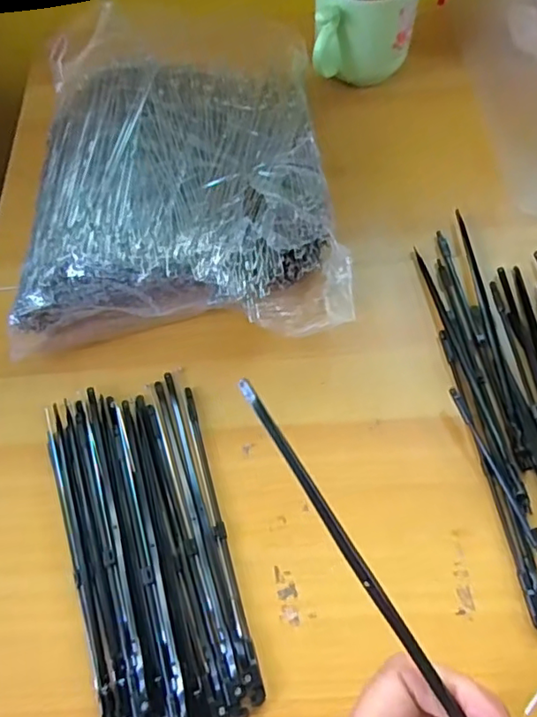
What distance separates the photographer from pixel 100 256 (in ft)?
1.113

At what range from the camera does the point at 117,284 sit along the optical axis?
13.21 inches

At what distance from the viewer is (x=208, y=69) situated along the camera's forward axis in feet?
1.387

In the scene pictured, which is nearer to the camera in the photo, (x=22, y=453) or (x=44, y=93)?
(x=22, y=453)

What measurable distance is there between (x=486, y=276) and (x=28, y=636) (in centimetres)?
34.6

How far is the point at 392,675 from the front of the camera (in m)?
0.214

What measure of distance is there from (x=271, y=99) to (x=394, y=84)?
0.144 metres

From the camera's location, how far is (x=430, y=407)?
1.142 ft

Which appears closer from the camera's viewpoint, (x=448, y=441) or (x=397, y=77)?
(x=448, y=441)

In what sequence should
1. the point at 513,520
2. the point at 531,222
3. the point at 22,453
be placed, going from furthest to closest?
the point at 531,222
the point at 22,453
the point at 513,520

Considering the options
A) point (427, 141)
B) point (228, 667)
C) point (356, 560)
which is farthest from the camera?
point (427, 141)

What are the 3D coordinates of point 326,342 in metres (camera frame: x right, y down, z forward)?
(0.037, -0.010, 0.373)

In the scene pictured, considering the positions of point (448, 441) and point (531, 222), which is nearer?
point (448, 441)

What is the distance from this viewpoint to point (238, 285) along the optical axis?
1.079 ft

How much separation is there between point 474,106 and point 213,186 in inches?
9.76

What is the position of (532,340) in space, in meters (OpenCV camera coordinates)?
(0.163, -0.011, 0.359)

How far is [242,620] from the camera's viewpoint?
0.291 metres

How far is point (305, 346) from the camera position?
14.63 inches

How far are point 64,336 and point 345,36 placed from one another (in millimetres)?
311

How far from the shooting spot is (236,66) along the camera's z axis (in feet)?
1.407

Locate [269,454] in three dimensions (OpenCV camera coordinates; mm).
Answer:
(1, 57, 338)

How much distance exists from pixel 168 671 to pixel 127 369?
0.179 m

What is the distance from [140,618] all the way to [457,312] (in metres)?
0.262
